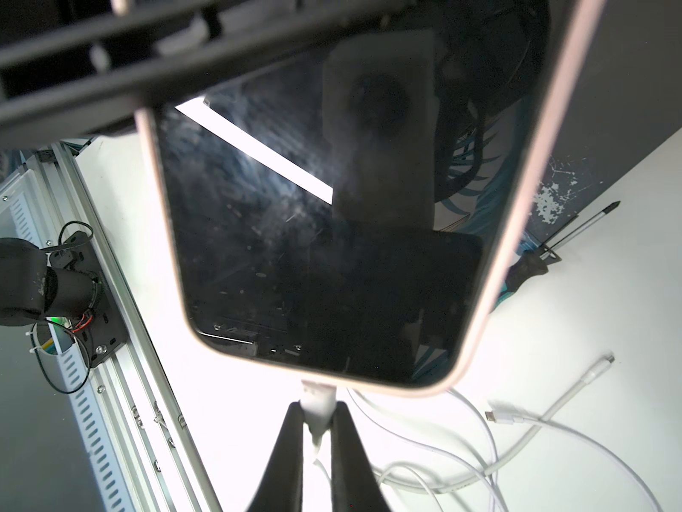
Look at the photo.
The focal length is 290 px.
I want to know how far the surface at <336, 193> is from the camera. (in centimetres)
about 6.1 centimetres
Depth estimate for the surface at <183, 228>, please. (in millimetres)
about 65 millimetres
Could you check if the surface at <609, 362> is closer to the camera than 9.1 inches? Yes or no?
no
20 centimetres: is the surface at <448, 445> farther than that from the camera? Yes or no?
yes
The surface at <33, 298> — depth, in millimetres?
about 303 millimetres
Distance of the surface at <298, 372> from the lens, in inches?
about 2.9 inches
